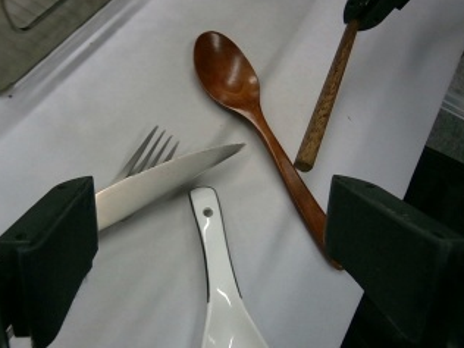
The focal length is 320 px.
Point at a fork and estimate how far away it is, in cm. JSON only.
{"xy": [150, 150], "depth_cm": 20.7}
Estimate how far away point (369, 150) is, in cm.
22.7
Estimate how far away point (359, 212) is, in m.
0.08
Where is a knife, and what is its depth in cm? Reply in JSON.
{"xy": [169, 176], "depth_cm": 18.8}
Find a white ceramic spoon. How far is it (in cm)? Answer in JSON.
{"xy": [216, 275], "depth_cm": 17.4}
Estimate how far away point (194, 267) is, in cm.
18.7
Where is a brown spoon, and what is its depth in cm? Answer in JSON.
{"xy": [228, 77], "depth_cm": 22.3}
